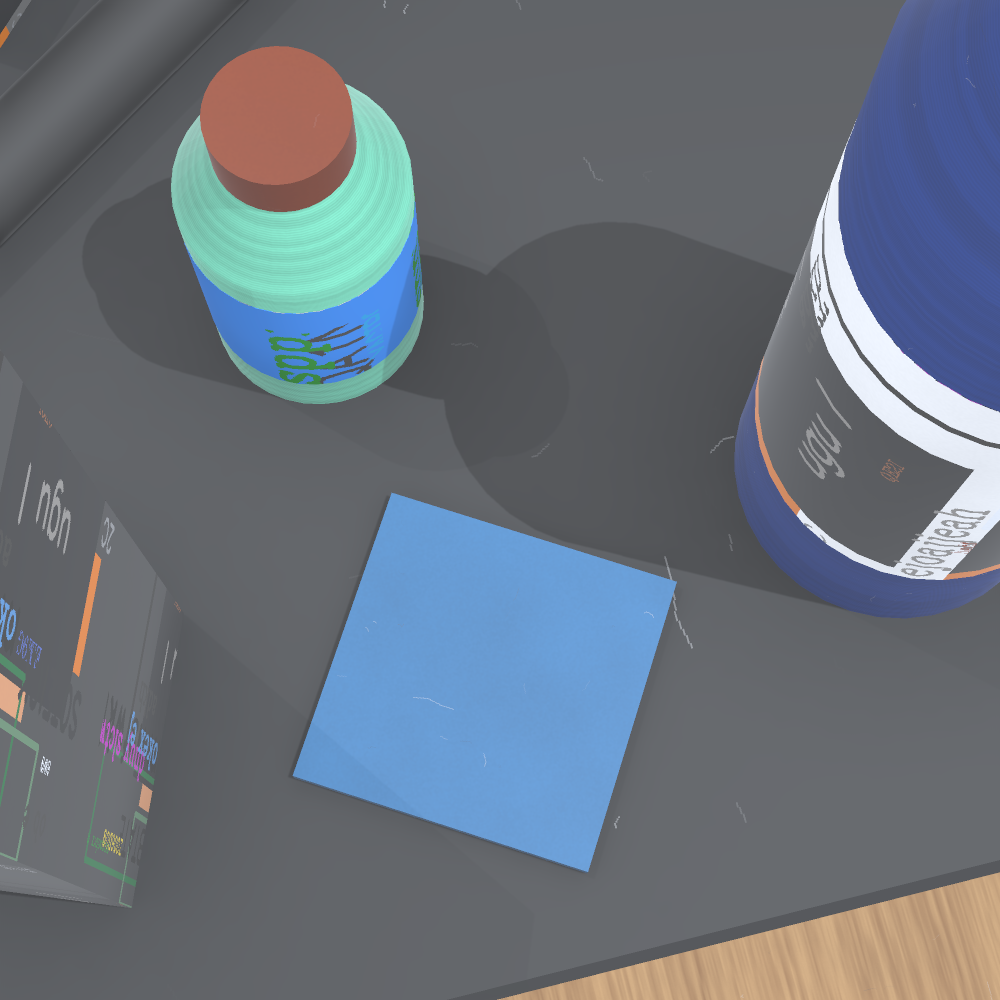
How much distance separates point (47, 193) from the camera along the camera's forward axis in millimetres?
487

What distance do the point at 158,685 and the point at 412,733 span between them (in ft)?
0.19

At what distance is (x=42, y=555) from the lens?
1.096 feet

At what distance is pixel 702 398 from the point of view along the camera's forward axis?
486mm

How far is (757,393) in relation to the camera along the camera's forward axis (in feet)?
1.45

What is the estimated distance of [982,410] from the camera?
33.0cm

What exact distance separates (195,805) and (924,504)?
183 millimetres

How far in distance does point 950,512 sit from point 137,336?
21.0cm

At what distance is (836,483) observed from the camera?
0.40 meters

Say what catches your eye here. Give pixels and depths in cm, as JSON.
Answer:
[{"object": "tile", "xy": [487, 682], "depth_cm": 46.4}]

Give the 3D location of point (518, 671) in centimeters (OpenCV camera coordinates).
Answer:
(0.4, 4.0, 46.4)

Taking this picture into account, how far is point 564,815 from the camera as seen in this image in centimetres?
45.5

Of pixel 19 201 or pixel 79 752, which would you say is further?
pixel 19 201

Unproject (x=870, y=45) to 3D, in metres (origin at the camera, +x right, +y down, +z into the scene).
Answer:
(0.095, -0.117, 0.512)

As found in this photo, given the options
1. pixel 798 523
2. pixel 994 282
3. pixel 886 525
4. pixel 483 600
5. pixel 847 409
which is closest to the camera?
pixel 994 282

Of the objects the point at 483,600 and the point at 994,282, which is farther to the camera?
the point at 483,600

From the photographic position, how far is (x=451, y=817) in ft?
1.49

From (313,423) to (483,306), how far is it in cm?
5.1
